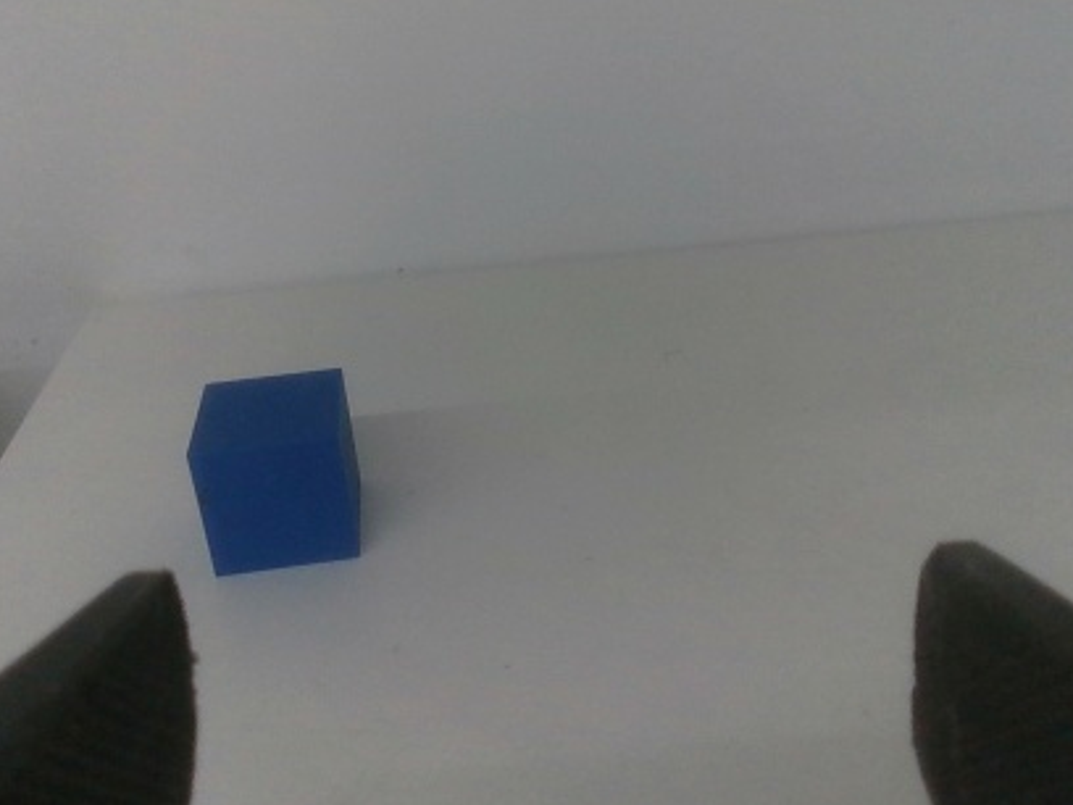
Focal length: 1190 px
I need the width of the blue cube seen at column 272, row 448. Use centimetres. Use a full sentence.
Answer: The blue cube seen at column 272, row 448 has a width of 5.3 centimetres.
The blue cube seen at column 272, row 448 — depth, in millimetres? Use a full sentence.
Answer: The blue cube seen at column 272, row 448 sits 397 millimetres from the camera.
